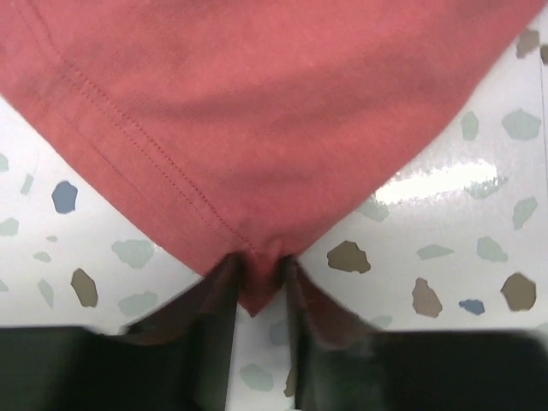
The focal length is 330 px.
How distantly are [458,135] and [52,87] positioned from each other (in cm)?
16.9

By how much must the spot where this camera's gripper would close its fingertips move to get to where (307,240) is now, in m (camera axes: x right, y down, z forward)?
(0.021, -0.010, -0.002)

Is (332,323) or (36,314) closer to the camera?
(332,323)

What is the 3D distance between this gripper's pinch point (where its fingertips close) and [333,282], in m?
0.034

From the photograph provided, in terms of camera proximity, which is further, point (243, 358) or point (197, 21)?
point (197, 21)

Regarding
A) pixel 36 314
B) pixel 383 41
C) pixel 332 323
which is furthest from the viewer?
pixel 36 314

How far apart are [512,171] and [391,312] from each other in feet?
0.261

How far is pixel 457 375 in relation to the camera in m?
0.031

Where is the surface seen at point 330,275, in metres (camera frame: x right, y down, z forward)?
(0.023, 0.030, 0.152)

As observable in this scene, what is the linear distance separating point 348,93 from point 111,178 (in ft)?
0.345

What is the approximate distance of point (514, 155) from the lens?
0.135m

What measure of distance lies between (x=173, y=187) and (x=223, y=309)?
73 mm

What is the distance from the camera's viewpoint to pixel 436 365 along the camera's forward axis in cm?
3.1

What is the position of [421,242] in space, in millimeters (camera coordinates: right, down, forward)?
(62, 15, 146)

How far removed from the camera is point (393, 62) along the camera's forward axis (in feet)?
0.402

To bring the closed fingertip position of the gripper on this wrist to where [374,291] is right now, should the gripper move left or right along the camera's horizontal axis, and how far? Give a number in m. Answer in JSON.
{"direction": "right", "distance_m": 0.052}

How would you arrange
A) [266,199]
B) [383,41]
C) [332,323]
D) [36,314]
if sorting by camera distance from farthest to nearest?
[36,314] > [266,199] > [383,41] > [332,323]

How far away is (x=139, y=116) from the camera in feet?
0.449

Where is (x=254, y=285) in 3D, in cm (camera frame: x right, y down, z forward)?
(-0.9, 2.7, 11.8)

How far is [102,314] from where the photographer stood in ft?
0.539

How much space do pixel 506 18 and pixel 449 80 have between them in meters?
0.028

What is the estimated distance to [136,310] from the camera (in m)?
0.162

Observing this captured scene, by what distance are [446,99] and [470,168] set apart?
0.031 m

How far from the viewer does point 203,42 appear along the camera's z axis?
5.06 inches

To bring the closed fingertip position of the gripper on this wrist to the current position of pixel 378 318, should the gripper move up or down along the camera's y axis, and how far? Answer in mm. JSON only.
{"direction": "down", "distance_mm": 27}

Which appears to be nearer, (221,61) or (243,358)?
(243,358)

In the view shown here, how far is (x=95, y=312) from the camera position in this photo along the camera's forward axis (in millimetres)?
164
